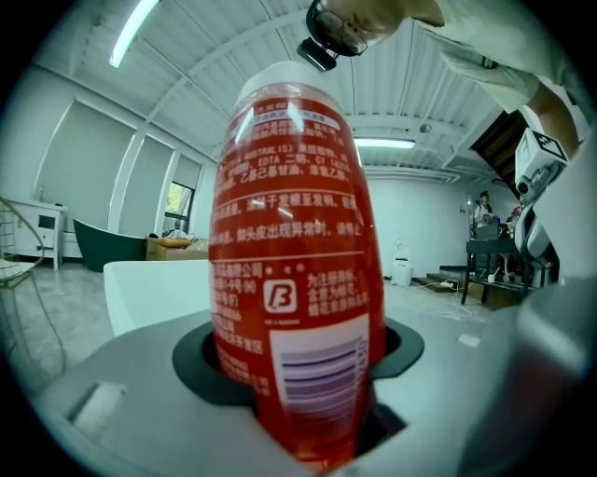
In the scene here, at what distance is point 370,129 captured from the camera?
1.82m

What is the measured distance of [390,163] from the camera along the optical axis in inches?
111.23

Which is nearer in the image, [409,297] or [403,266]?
[409,297]

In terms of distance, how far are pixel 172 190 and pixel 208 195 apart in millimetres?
924

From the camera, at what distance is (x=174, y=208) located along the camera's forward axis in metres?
2.58

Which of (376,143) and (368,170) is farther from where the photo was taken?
(368,170)

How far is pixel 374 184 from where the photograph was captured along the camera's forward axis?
3097 millimetres

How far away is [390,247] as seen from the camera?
286.5 centimetres

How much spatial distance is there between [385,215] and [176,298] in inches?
141.02

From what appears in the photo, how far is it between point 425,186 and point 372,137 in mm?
2142

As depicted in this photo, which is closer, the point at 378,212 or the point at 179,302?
the point at 179,302

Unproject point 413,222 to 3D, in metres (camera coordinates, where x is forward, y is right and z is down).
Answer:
(2.765, 2.618, -0.352)

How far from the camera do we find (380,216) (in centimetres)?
299.6

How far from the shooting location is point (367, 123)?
178.4cm

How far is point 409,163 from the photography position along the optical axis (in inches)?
104.72

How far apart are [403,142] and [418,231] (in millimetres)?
2026

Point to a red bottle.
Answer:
[294,270]

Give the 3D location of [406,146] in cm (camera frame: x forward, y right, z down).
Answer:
(180.7, 177.2, -153.2)
